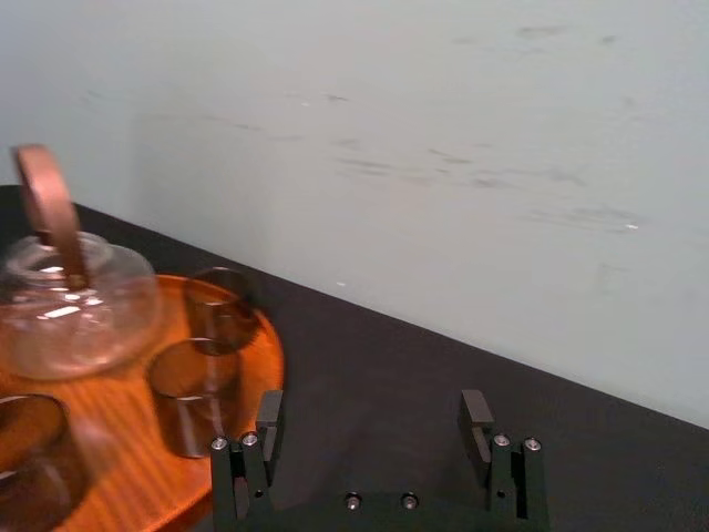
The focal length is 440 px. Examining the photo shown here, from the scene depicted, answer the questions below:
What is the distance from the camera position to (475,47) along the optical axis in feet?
1.165

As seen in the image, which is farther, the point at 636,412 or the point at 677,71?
the point at 636,412

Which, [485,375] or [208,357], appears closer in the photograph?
[208,357]

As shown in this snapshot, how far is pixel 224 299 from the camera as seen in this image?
43.4cm

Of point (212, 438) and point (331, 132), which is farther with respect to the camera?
point (331, 132)

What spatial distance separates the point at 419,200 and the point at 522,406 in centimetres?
21.4

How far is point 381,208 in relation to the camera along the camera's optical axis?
1.516 feet

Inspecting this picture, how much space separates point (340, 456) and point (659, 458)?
0.249 metres

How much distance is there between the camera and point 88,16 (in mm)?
594

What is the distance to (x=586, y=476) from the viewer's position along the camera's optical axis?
321 millimetres

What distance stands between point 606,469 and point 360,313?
0.897 ft

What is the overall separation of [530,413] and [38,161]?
0.442 m

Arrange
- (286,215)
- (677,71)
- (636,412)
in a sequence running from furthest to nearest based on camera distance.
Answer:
(286,215), (636,412), (677,71)

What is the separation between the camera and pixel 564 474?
32.1 cm

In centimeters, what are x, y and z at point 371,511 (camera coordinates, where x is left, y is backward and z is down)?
(-0.4, -12.1, 6.7)

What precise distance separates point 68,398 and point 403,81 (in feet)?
1.316

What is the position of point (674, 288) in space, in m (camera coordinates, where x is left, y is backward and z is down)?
(-0.256, -0.348, 0.013)

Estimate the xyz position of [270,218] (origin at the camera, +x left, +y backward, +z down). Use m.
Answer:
(0.109, -0.552, -0.068)

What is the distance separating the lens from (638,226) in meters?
0.344

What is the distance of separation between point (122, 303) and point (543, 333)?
0.385 metres

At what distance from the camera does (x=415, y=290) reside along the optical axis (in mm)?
479

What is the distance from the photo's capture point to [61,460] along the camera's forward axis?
26.1cm

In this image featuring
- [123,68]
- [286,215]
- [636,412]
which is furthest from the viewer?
[123,68]
